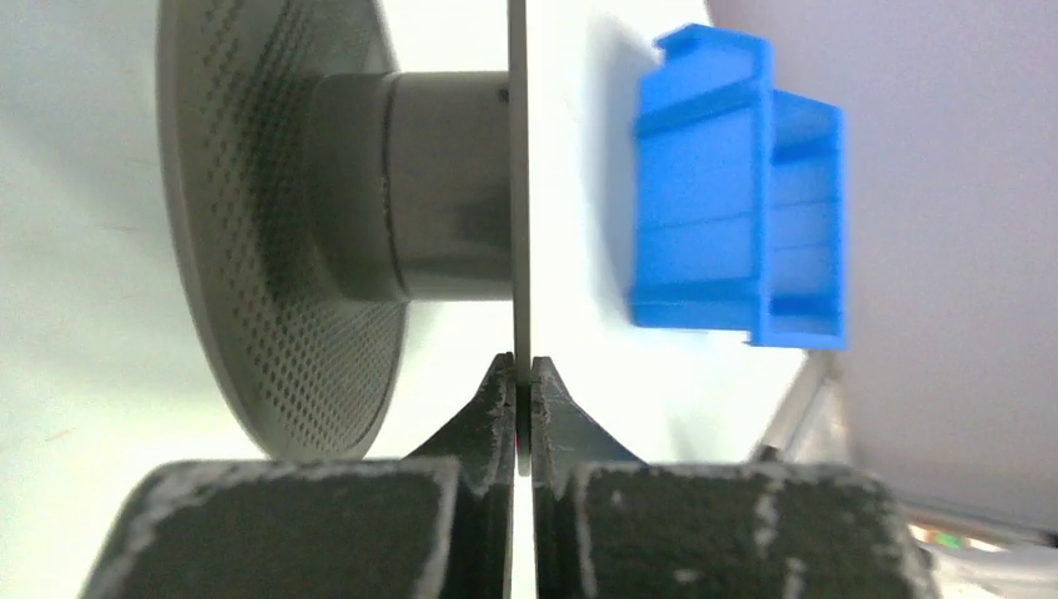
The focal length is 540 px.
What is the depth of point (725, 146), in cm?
37.9
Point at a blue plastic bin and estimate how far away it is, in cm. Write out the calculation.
Pixel: (740, 205)
Opposite edges: (737, 329), (747, 35)
Size in pixels = √((747 − 737)² + (329 − 35)²) = 294 px
Actual size ≈ 21.2 cm
Depth = focal length × actual size / size in pixels = 540 × 21.2 / 294 = 38.9 cm
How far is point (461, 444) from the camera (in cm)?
8.4
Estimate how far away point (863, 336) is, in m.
0.679
